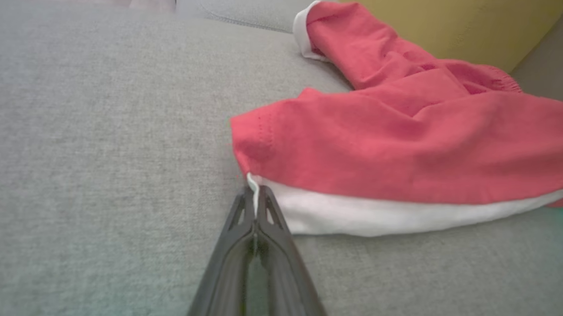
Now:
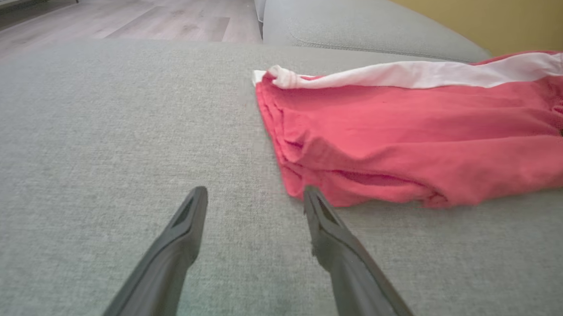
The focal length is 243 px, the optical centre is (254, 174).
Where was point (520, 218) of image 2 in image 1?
[449, 250]
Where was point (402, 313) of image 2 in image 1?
on the gripper
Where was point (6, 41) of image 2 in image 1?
out of view
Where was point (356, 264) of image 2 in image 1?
on the gripper
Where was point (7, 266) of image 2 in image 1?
out of view
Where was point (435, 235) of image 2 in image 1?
[360, 301]
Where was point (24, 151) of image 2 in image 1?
out of view
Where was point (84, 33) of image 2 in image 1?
out of view
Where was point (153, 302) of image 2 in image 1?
on the gripper
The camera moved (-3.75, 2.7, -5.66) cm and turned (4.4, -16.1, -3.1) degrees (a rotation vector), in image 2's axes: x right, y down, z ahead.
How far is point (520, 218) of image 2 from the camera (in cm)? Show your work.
Same point in image 1: (449, 250)
Lens distortion: too large to triangulate
Depth by eye: about 14.5 cm
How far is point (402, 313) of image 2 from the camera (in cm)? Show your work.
Same point in image 1: it moves with the camera, so can't triangulate
Depth by eye: about 5.6 cm
